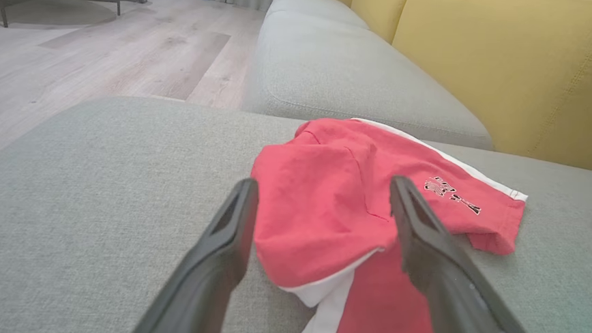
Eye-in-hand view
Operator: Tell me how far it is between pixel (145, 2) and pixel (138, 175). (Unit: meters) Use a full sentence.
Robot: Pixel (138, 175) lies at a distance from pixel (145, 2) of about 2.919 metres.
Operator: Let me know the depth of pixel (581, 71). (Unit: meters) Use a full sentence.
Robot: In camera coordinates, pixel (581, 71) has a depth of 0.601 metres.
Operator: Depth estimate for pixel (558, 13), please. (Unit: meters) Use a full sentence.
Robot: The camera is separated from pixel (558, 13) by 0.664 metres.
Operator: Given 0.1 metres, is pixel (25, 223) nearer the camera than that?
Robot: No.
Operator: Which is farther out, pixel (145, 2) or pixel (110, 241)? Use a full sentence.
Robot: In terms of distance to the camera, between pixel (145, 2) and pixel (110, 241) the larger belongs to pixel (145, 2).
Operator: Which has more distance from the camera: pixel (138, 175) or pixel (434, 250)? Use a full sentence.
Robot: Of pixel (434, 250) and pixel (138, 175), the more distant from the viewpoint is pixel (138, 175).
